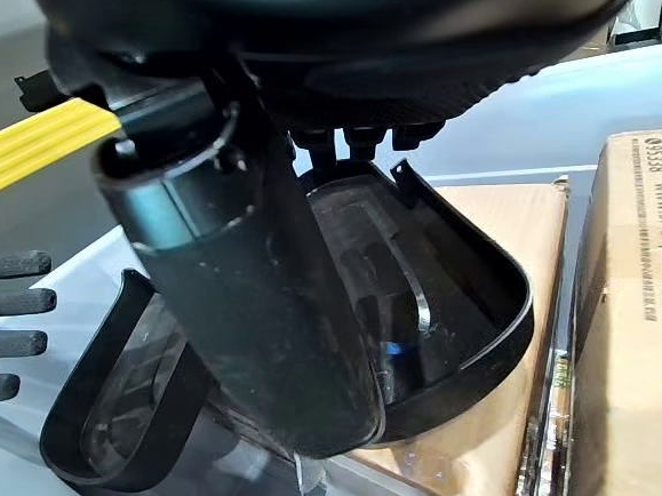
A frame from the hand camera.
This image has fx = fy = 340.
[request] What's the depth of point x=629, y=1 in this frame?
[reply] 5.2cm.
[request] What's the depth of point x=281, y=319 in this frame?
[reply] 6.4cm.
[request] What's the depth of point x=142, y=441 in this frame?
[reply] 18.8cm.
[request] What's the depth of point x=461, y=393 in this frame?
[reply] 14.6cm.
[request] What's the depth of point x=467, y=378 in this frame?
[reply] 14.3cm.
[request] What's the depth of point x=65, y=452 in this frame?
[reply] 23.2cm.
